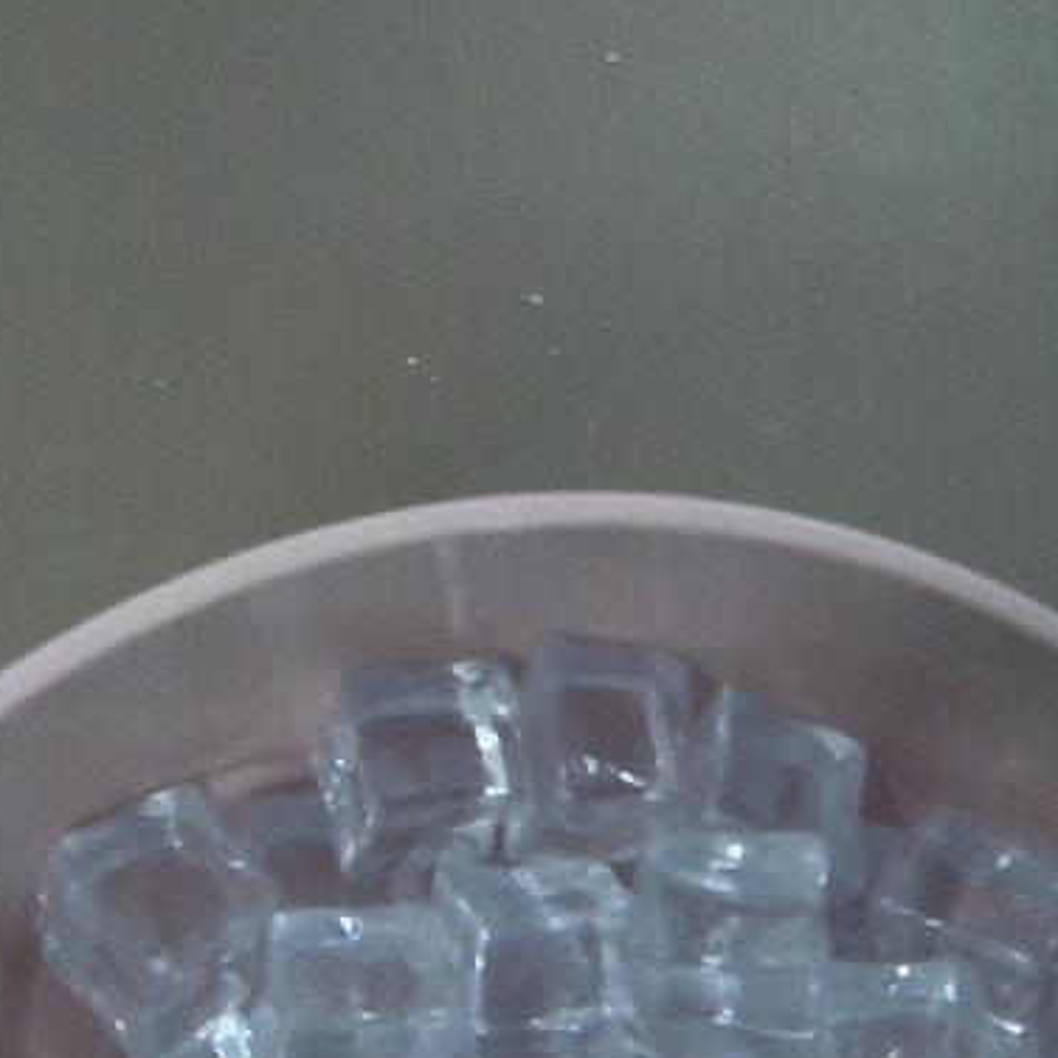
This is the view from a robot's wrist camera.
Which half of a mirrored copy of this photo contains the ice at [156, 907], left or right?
right
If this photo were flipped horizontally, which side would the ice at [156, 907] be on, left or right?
right
